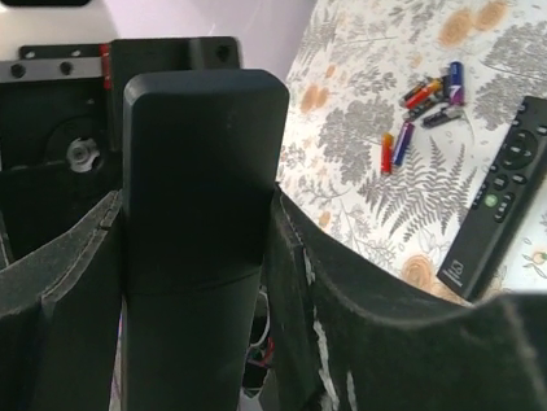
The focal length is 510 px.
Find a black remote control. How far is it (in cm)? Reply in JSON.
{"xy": [541, 123], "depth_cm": 34.4}
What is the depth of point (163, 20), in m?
0.838
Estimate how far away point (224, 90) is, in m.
0.116
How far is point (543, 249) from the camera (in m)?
0.327
